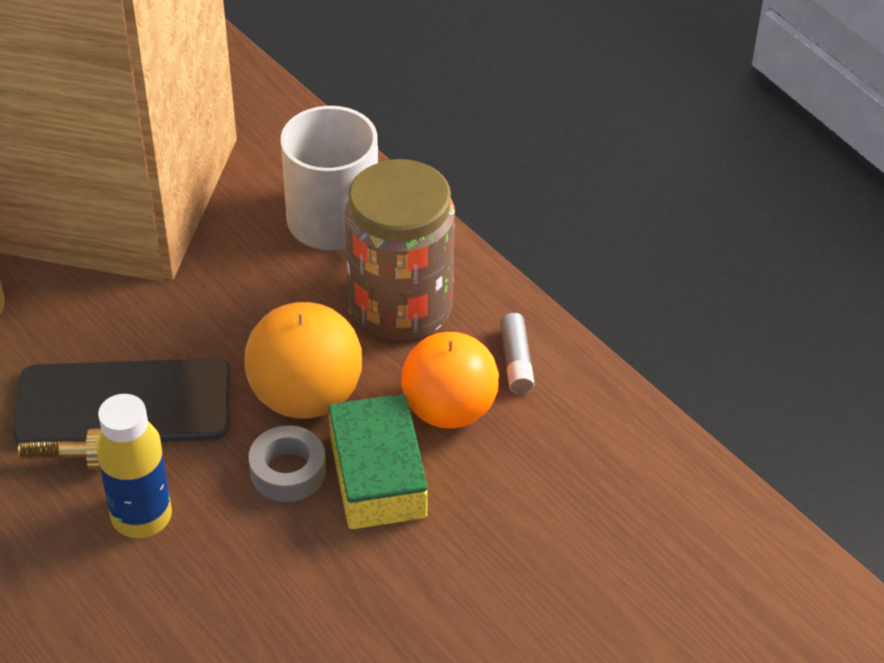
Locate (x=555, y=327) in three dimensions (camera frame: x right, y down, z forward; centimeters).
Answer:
(8.6, -0.3, 138.9)

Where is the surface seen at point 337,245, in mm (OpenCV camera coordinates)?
(-82, -67, 1439)

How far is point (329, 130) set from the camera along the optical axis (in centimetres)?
144.3

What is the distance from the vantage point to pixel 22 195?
1381 mm

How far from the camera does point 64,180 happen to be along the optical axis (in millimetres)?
1357

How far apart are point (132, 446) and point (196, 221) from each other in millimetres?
308

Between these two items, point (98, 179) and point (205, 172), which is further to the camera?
point (205, 172)

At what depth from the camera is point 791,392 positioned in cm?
218.9

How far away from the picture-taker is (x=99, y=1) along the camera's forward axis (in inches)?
48.05

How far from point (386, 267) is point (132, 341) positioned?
20.9cm

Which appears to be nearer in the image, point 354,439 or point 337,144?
point 354,439

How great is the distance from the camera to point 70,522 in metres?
1.263

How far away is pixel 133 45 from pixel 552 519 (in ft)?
1.425

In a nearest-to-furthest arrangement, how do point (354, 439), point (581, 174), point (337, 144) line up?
point (354, 439)
point (337, 144)
point (581, 174)

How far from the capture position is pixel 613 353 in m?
1.372

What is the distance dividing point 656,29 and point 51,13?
5.041 ft

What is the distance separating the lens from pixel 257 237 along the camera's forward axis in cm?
145.1
